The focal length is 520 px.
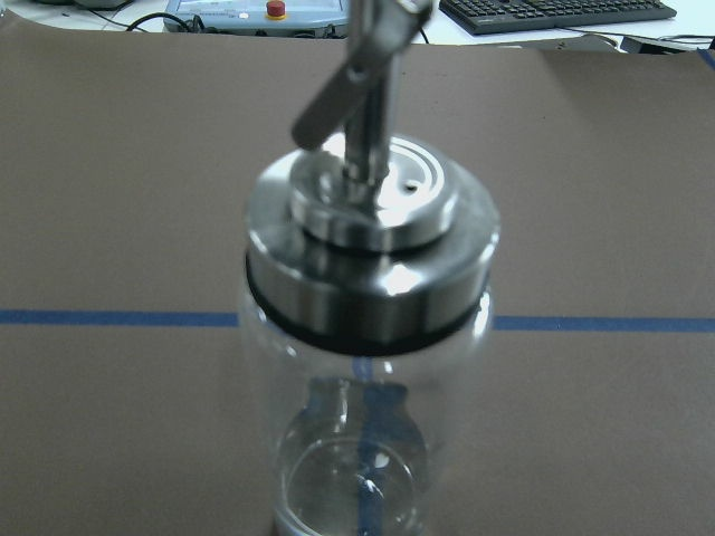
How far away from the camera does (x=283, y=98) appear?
475 mm

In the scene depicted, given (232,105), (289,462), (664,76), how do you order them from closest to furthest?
(289,462), (232,105), (664,76)

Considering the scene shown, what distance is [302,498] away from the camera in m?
0.182

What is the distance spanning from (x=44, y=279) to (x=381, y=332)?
0.886 feet

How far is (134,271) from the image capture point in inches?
12.28

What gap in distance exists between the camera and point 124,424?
242 millimetres

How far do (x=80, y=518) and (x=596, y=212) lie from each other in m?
0.363

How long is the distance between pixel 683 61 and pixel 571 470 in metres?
0.548

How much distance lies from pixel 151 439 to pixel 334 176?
0.600ft

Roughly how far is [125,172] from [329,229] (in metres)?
0.327

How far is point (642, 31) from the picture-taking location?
928 mm

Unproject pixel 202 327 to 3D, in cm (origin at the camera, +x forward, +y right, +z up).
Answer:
(28.5, -8.6, -3.4)

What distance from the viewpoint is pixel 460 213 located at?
122mm

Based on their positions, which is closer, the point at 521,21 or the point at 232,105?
the point at 232,105

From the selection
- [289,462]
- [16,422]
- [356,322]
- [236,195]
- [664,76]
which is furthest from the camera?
[664,76]

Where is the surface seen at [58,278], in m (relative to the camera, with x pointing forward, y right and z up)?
(0.305, -0.177, -0.007)

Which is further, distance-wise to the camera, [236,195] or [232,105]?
[232,105]

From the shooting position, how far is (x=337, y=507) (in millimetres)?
179

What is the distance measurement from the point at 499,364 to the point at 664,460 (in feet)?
0.284

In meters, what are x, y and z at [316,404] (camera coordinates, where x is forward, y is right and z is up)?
(0.146, -0.012, -0.039)

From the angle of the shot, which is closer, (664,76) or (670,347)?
(670,347)

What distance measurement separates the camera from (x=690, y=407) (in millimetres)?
267

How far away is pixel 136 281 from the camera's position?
306mm
